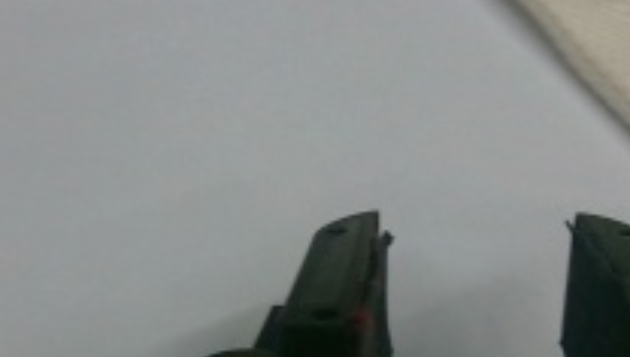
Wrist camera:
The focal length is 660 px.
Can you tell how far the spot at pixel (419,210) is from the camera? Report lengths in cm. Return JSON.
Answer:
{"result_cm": 15.3}
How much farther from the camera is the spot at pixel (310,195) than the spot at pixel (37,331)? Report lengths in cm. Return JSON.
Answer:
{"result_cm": 2.2}
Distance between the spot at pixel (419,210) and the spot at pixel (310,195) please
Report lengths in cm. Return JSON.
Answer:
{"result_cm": 2.6}
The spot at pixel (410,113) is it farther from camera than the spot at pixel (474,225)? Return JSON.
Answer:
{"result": true}
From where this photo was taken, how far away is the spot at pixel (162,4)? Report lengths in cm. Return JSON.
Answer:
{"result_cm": 20.1}
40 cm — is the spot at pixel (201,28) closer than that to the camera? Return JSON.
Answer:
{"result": true}
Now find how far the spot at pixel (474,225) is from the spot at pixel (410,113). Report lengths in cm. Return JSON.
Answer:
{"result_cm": 3.8}
